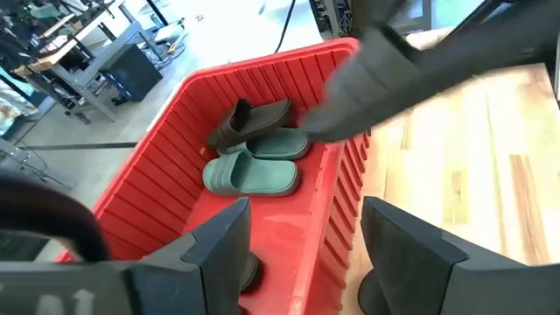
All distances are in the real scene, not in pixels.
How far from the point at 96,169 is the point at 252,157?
9.064 feet

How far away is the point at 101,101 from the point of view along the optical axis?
3206mm

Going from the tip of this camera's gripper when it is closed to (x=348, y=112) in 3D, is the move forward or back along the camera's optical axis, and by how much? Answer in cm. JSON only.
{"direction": "forward", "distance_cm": 14.0}

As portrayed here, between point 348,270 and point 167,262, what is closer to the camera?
point 167,262

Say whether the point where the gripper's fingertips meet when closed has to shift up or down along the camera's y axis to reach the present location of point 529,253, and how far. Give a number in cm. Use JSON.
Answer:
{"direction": "down", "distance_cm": 10.9}

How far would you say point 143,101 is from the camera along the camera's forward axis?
10.896 ft

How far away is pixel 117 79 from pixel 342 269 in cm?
348.6

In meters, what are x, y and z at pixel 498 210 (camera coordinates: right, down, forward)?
(0.335, 0.077, 0.434)

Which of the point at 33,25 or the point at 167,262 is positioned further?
the point at 33,25

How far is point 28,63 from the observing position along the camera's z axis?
9.758 feet

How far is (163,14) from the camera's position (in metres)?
4.248

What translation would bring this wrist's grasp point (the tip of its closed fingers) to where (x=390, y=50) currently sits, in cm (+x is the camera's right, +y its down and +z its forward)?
(7.4, -10.4, 10.9)

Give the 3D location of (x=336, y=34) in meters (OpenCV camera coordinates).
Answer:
(0.373, -0.861, 1.931)

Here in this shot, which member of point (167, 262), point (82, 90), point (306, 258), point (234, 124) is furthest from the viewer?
point (82, 90)

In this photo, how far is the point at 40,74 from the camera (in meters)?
3.154

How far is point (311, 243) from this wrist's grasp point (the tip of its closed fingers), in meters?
0.205

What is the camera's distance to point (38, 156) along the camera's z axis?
3552 millimetres

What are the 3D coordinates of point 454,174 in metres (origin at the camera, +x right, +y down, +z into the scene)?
(0.304, 0.025, 0.496)

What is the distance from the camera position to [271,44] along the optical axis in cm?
293.3

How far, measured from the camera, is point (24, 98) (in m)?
4.355

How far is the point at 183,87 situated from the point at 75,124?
393.6 centimetres

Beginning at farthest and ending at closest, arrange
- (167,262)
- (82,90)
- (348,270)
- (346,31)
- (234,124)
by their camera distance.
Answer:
1. (82,90)
2. (346,31)
3. (234,124)
4. (348,270)
5. (167,262)

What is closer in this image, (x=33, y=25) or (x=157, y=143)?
(x=157, y=143)

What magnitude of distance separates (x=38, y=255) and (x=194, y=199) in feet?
8.128

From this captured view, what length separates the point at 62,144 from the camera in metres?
3.491

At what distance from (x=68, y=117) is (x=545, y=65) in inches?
194.29

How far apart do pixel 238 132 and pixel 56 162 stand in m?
3.625
